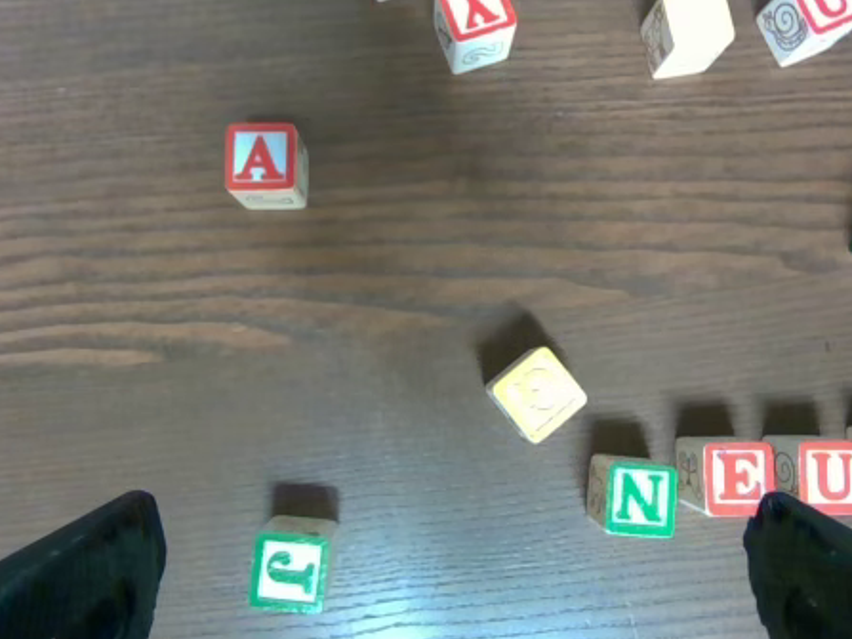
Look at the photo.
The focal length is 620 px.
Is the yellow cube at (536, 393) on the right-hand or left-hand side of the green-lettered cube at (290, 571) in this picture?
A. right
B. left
A.
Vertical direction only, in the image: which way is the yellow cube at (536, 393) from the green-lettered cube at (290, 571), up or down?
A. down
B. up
B.
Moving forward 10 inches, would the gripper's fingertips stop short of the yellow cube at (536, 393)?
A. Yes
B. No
B.
